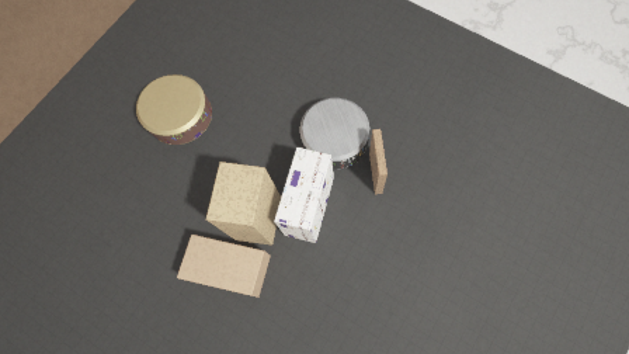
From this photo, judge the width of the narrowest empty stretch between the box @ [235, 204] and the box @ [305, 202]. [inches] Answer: 0.5 inches
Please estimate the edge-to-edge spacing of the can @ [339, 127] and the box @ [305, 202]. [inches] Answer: 0.4 inches
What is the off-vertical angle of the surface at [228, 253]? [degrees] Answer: 90 deg
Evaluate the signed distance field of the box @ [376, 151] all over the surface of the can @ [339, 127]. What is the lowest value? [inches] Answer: 0.2 inches
